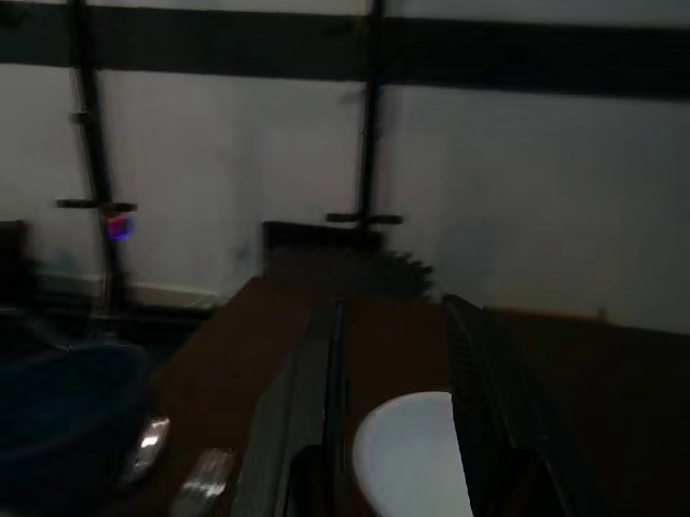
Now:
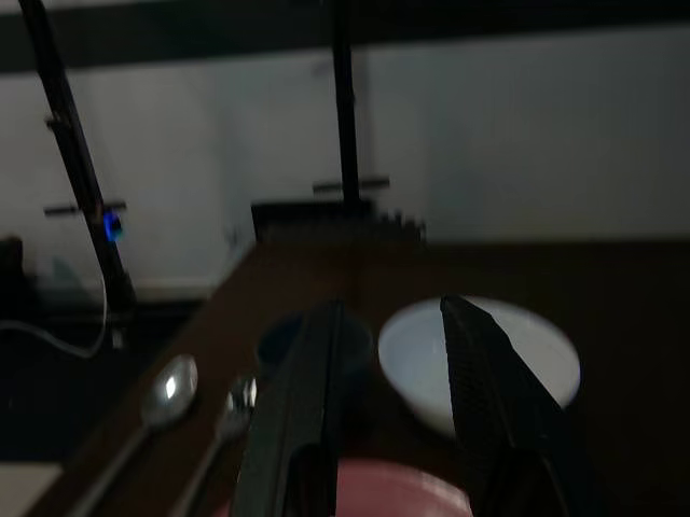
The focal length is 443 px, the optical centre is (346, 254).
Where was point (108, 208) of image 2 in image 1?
[119, 207]
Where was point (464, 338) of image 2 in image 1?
on the gripper
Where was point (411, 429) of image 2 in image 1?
out of view
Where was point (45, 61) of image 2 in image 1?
[85, 59]
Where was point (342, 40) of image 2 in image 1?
[374, 75]
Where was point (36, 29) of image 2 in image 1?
[76, 27]
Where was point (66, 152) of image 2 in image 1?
[85, 148]
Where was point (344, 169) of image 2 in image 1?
[359, 202]
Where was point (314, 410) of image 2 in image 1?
on the gripper
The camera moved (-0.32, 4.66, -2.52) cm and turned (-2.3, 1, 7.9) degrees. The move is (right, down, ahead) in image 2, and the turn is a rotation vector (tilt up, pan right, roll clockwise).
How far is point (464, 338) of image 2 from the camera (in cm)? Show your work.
Same point in image 1: it moves with the camera, so can't triangulate
Depth ≈ 8.8 cm
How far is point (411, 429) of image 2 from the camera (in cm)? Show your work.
Same point in image 1: out of view, so can't triangulate
Depth ≈ 35.2 cm
